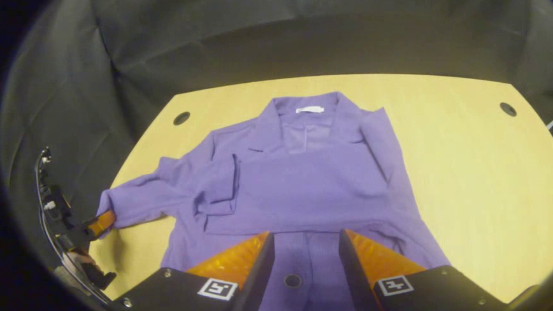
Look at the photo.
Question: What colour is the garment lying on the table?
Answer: The garment is purple.

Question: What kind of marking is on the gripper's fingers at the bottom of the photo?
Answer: They have square black-and-white markers on them.

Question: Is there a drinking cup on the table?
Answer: No, there isn't one.

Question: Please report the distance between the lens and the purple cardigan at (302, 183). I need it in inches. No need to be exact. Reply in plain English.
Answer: It's 10 in away.

